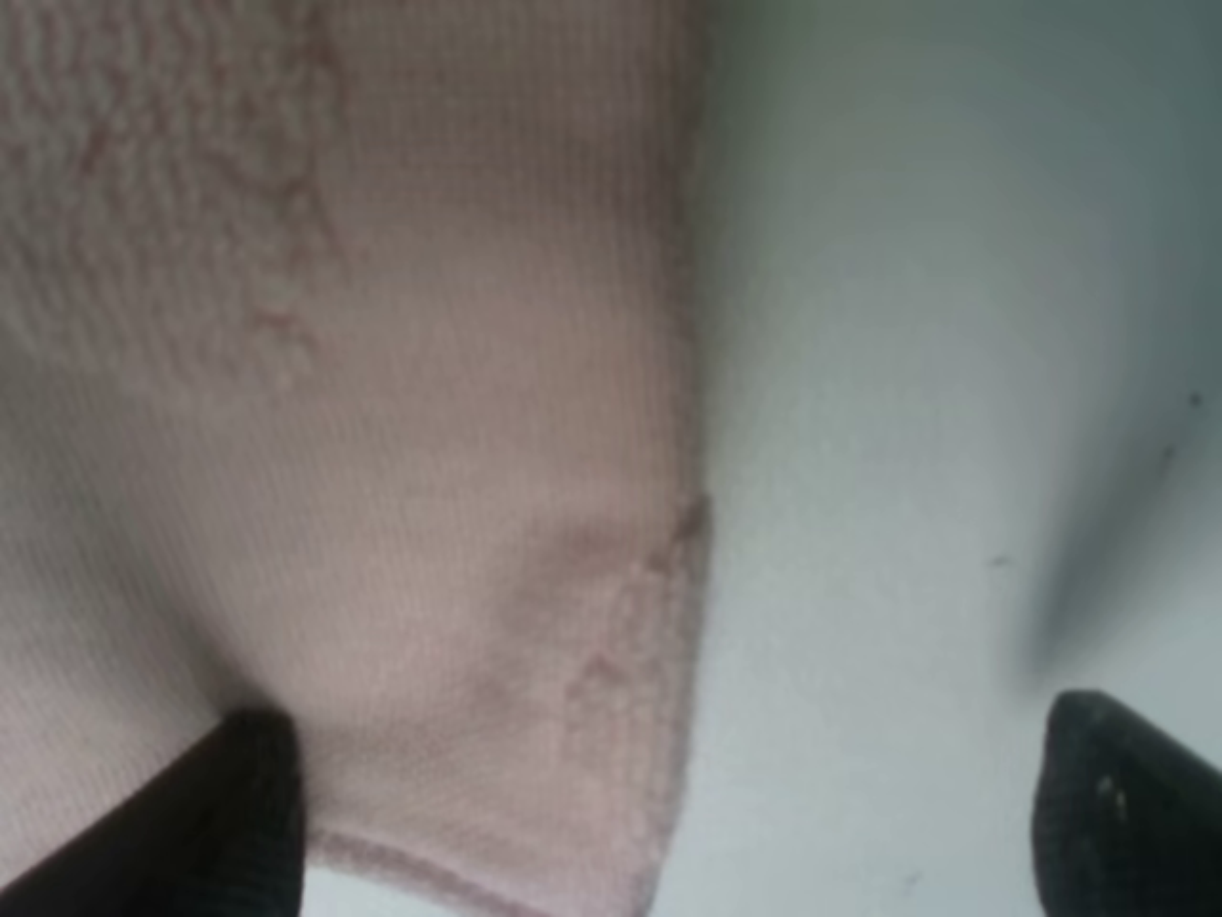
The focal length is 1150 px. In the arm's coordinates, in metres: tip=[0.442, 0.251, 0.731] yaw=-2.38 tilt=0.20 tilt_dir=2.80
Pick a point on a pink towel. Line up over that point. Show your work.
Pink towel: at (350, 419)
Going straight down, the gripper lands at: (653, 745)
Error right in the image ≈ -0.026 m
Error up in the image ≈ 0.040 m
Image right, in the arm's axes = (cos(yaw), sin(yaw)) = (cos(-2.38), sin(-2.38)) = (-0.724, -0.690)
Image up, in the arm's axes = (-sin(yaw), cos(yaw)) = (0.690, -0.724)
Move = error right · image right + error up · image up = -0.026 · (-0.724, -0.690) + 0.040 · (0.690, -0.724) = (0.046, -0.011) m
New position = tip + move = (0.442, 0.251) + (0.046, -0.011) = (0.488, 0.240) m
Distance to move = √(0.046² + (-0.011)²) = 0.047 m
Lined up to begin with (within 0.02 m)? 0.047 ≥ 0.02, so no
